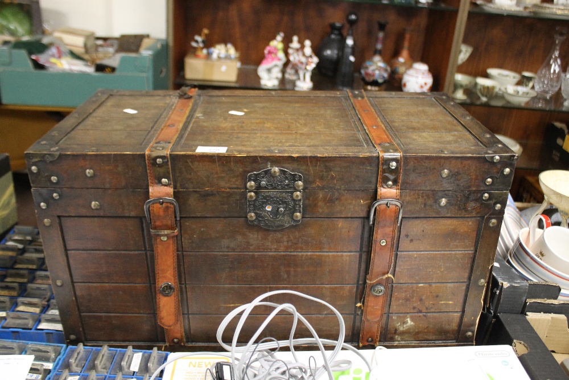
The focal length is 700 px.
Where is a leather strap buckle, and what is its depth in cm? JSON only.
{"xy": [161, 203], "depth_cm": 107.9}
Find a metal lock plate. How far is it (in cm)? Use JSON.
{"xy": [274, 198], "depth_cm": 109.2}
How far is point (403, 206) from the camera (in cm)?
110.0
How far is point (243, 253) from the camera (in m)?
1.128
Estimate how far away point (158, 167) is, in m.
1.072
